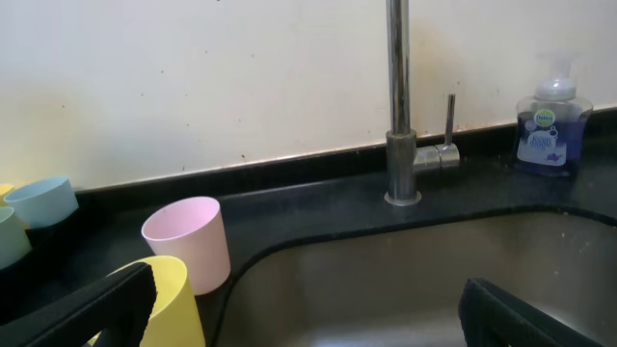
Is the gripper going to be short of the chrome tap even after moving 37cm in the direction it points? No.
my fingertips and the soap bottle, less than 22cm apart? No.
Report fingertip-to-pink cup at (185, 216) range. 28.3cm.
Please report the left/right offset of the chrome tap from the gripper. Right 12.2cm.
